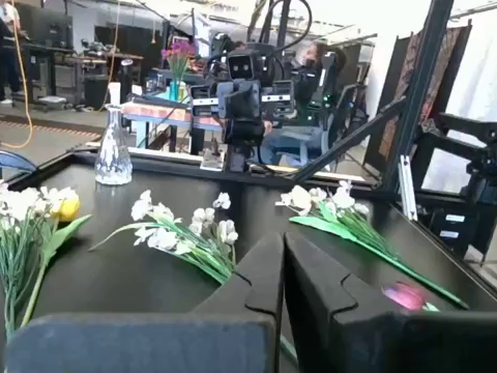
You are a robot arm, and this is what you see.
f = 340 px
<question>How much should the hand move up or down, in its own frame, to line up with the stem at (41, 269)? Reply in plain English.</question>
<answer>Offset is 6.1 inches down.</answer>
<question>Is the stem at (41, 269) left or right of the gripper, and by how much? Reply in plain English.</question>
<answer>9.8 inches left.</answer>
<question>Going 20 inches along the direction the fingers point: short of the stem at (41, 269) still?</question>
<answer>No</answer>
